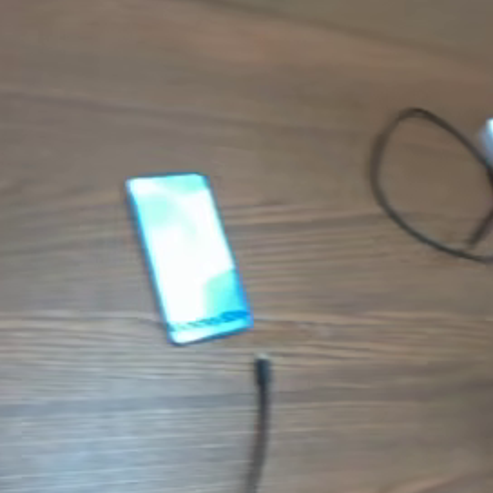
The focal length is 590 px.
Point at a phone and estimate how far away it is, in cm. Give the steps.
Location: (178, 223)
Edge pixels: (165, 176), (213, 336)
Apparent size = √((213 − 165)² + (336 − 176)²) = 167 px
Actual size ≈ 15.4 cm
Depth = focal length × actual size / apparent size = 590 × 15.4 / 167 = 54.4 cm
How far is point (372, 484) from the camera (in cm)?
51.4
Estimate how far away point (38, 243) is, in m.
0.479
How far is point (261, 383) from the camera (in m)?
0.508
